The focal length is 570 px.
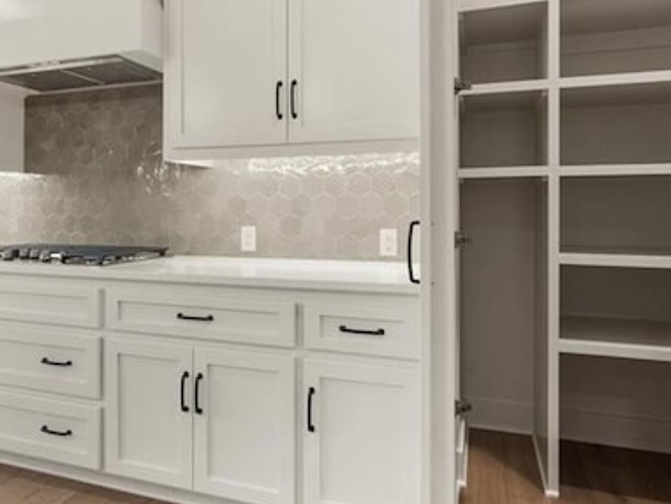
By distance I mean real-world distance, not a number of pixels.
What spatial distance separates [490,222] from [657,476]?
48.5 inches

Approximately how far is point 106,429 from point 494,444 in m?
1.70

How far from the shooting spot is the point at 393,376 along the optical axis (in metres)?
1.81

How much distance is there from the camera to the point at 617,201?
2.65m

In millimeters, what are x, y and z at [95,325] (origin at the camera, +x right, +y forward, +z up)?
(-907, 2127, -274)

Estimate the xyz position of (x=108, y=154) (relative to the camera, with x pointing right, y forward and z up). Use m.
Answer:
(-1.14, 2.77, 0.49)

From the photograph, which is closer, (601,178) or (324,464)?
(324,464)

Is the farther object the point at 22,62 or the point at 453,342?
the point at 22,62

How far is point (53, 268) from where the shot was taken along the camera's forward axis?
216 cm

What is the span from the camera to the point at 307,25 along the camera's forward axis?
6.67ft

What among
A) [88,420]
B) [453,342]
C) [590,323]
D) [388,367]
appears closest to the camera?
[453,342]

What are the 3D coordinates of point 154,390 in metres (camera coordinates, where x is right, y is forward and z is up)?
(-0.66, 2.07, -0.50)

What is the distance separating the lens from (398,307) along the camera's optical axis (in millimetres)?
1794

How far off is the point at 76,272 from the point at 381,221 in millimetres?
1223

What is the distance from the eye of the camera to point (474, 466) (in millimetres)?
2535

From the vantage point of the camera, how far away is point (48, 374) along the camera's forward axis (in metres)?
2.20

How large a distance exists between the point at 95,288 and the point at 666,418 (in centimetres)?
249

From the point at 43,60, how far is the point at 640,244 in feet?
8.81

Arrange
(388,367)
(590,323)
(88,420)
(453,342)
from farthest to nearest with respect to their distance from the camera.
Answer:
(590,323) → (88,420) → (388,367) → (453,342)

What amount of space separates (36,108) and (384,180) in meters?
1.92

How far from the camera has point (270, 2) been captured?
207 cm

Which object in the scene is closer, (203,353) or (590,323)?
(203,353)

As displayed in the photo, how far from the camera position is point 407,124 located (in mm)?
1959
